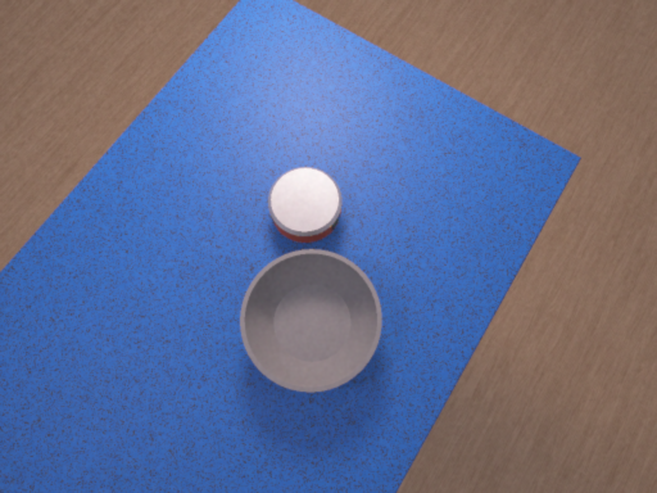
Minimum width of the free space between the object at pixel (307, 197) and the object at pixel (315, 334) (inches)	1.0 inches
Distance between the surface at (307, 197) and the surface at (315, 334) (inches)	6.1 inches
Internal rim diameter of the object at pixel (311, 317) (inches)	5.3 inches
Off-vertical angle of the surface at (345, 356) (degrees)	41°
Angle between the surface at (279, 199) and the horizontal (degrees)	0°
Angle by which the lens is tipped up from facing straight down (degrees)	16°
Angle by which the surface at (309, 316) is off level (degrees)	0°
